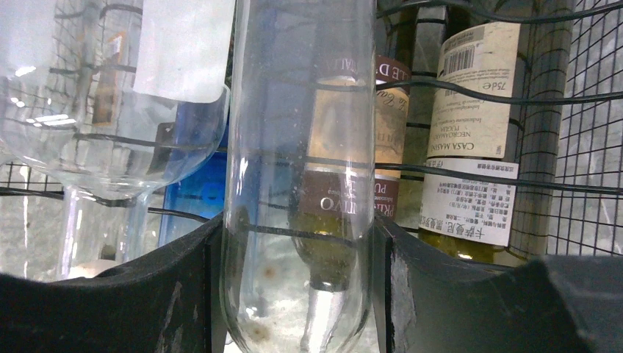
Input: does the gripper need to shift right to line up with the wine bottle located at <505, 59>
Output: yes
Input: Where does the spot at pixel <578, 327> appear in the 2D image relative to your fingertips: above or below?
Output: The spot at pixel <578, 327> appears below the fingertips in the 2D image.
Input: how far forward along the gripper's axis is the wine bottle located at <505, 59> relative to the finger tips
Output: It's 8.1 cm.
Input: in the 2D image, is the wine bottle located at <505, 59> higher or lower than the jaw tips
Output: In the 2D image, the wine bottle located at <505, 59> appears higher than the jaw tips.
